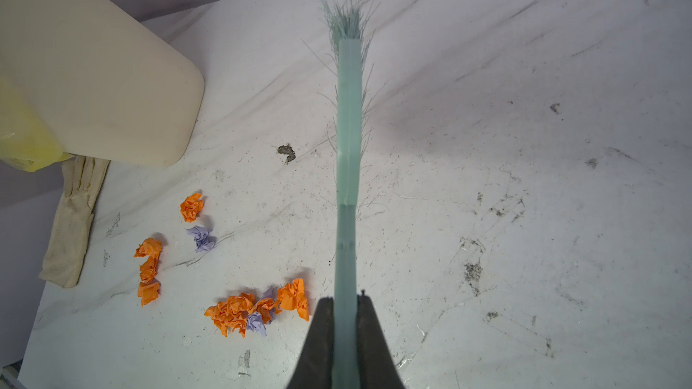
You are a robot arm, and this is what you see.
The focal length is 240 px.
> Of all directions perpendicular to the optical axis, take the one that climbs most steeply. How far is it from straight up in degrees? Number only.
69
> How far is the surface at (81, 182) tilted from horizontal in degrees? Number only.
4
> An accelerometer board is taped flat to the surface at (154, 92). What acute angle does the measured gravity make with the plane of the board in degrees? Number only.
3
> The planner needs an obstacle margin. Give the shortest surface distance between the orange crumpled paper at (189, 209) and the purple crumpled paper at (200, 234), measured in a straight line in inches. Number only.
0.9
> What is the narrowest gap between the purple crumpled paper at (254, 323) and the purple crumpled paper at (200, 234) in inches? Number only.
4.4
